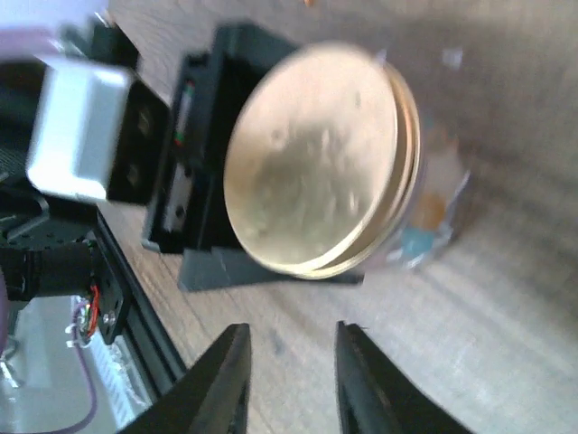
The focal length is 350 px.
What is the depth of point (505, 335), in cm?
13.6
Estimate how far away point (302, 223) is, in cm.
12.4
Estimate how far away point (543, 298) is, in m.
0.129
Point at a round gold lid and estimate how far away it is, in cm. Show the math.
Position in the image: (312, 153)
Opposite edges: (264, 264), (357, 48)
Size in pixels = sqrt((357 - 264)**2 + (264 - 48)**2) = 235 px
Real size ~ 8.2 cm
Depth = focal length * real size / size in pixels = 350 * 8.2 / 235 = 12.2 cm
